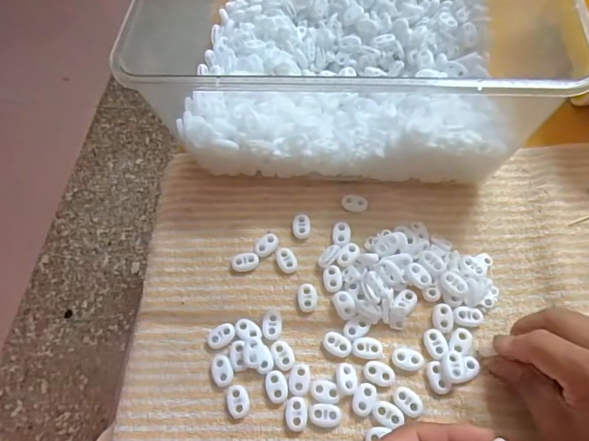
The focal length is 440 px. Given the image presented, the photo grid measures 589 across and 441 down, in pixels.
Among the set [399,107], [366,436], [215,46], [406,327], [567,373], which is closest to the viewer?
[567,373]

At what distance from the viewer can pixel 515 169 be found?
1.295 ft

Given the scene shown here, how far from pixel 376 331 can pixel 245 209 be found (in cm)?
15.6

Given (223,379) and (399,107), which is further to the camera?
(399,107)

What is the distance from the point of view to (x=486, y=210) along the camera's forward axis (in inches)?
14.86

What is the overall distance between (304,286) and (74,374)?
2.232 ft

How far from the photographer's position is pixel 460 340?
1.058 ft

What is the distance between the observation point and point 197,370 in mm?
331

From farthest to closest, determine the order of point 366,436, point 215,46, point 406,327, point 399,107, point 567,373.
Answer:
point 215,46
point 399,107
point 406,327
point 366,436
point 567,373

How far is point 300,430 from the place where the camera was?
11.91 inches

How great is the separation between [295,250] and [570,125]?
0.299 metres

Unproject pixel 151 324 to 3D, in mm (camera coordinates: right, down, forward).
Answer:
(-112, 82, 346)

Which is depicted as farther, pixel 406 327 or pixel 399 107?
pixel 399 107

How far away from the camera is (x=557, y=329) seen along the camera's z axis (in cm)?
27.8

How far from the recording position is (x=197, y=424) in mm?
312

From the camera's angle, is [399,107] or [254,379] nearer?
[254,379]

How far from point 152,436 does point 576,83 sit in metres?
0.353

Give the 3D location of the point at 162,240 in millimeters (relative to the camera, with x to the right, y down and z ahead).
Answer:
(-115, 18, 385)

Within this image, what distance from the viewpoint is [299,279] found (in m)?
0.358

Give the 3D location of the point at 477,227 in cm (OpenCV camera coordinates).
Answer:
(15.6, 0.6, 37.1)

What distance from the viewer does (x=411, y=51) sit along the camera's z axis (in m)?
0.415

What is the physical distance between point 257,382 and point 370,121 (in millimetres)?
231

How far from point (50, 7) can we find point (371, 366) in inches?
76.49
